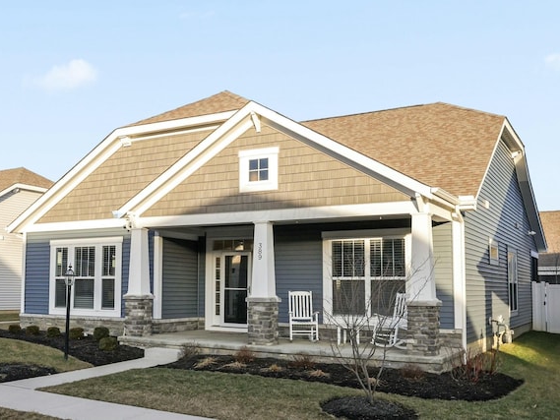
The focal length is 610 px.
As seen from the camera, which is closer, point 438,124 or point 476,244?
point 476,244

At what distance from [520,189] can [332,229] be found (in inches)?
341

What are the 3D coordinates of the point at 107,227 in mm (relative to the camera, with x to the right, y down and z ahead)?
(-4377, 450, 15545)

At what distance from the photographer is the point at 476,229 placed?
13.4 m

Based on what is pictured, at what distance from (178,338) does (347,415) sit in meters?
6.35

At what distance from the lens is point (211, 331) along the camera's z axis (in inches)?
584

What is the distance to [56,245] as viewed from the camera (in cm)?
1635

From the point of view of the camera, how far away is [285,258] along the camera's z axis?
13962 mm

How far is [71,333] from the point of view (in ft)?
47.7

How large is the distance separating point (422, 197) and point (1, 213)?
799 inches

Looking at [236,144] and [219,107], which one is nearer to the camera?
[236,144]

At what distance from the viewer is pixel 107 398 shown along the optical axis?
27.5 feet

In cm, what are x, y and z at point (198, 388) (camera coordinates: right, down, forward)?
(-121, 263, 904)

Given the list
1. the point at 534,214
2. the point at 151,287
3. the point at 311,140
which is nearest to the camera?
the point at 311,140

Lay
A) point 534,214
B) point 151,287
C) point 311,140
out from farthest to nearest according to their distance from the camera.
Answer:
point 534,214 → point 151,287 → point 311,140

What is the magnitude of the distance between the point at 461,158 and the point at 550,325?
32.2 ft

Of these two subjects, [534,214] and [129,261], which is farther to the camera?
[534,214]

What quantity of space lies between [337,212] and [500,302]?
6591 millimetres

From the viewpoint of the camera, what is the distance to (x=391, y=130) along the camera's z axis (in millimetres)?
15848

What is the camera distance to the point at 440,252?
40.1 feet

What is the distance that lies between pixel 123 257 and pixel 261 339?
5157mm

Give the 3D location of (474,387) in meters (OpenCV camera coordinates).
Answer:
(2.99, 2.72, 9.40)

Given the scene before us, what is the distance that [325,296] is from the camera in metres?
13.2
